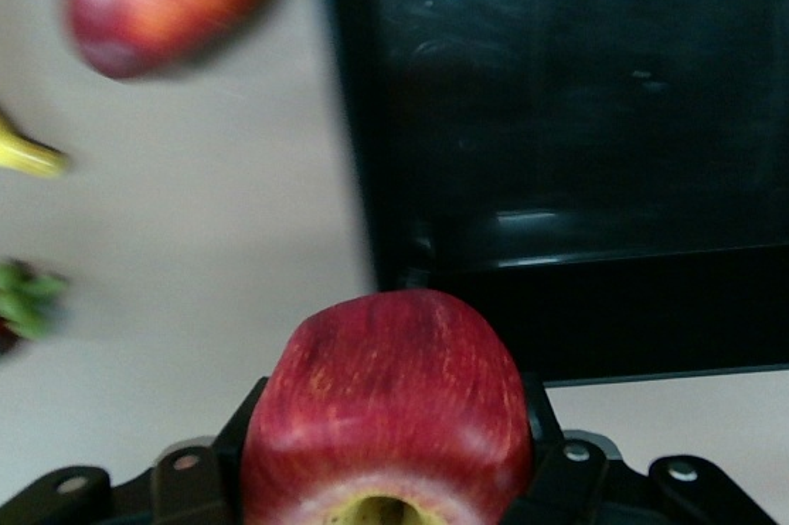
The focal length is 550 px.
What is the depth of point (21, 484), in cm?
45.3
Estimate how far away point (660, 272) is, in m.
0.340
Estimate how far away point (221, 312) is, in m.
0.379
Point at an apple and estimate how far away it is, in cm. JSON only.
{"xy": [391, 418], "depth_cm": 11.1}
